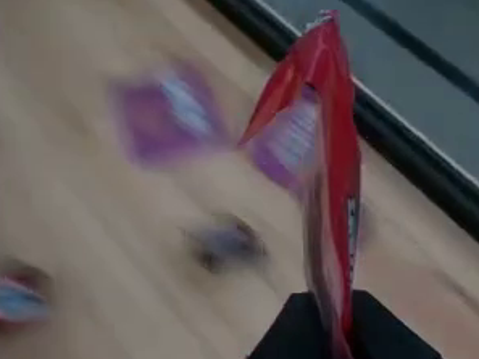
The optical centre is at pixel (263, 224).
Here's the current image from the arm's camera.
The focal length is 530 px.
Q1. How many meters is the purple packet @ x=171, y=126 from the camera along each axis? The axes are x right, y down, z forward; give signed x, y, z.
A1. -0.071, -0.073, 0.388

